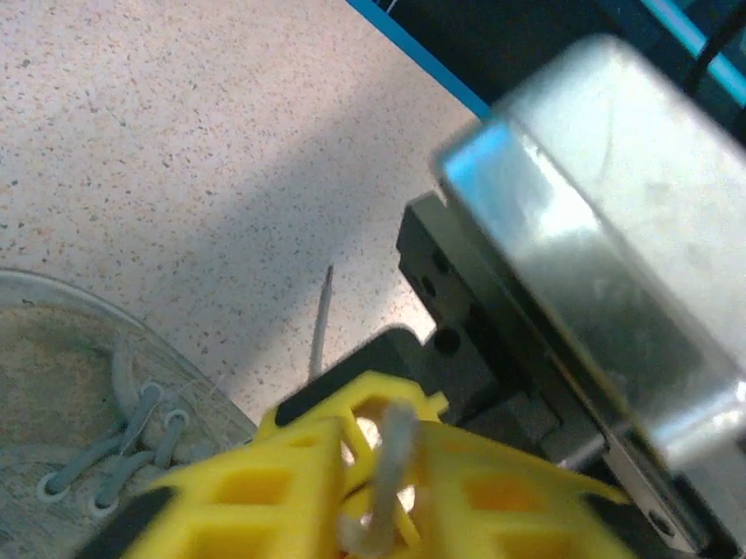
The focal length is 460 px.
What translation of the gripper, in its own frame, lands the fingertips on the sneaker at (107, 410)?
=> 0.097 m left, 0.042 m down, 0.052 m forward
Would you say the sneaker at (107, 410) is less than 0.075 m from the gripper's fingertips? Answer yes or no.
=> No
